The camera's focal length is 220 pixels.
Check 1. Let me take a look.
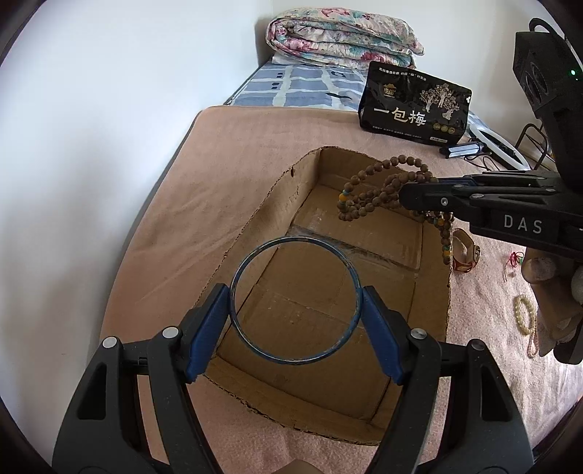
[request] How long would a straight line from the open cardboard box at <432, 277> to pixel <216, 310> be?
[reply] about 19.0 cm
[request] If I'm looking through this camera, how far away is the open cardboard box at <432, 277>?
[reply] about 18.2 cm
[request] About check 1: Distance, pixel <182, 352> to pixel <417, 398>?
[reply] about 7.8 cm
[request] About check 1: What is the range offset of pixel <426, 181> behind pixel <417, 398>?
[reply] about 8.9 cm
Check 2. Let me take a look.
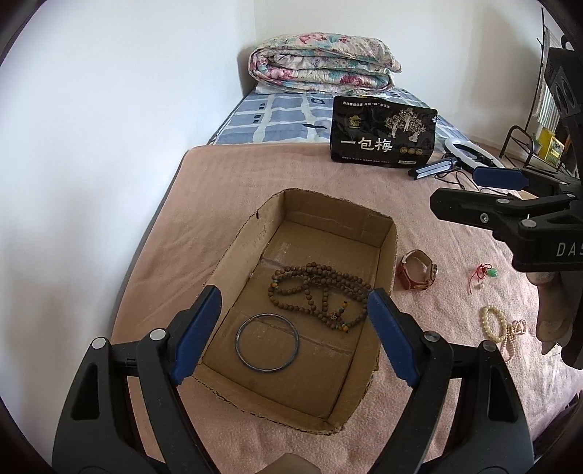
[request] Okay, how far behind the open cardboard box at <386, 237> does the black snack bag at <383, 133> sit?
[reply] about 12.8 cm
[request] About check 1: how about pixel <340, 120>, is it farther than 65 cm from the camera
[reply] no
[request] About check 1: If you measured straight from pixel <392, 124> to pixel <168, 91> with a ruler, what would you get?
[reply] about 42.7 cm
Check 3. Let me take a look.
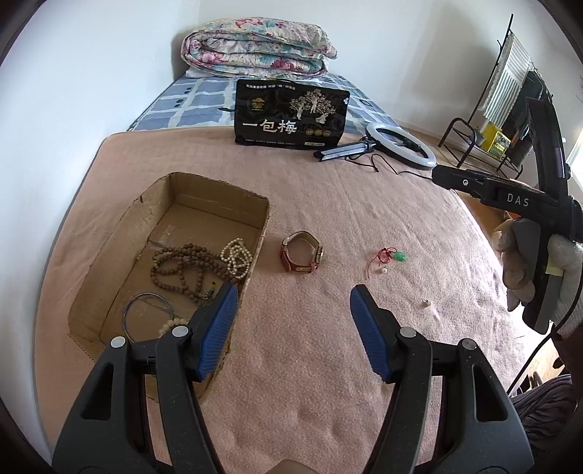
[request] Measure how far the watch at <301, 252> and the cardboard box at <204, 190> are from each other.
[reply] about 16.3 cm
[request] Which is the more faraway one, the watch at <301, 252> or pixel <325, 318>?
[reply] the watch at <301, 252>
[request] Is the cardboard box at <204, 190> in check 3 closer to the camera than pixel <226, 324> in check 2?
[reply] no
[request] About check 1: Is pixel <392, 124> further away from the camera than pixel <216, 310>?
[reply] yes
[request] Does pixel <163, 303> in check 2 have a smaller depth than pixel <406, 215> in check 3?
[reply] yes
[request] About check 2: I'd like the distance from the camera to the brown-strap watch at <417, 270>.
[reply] about 28.7 cm
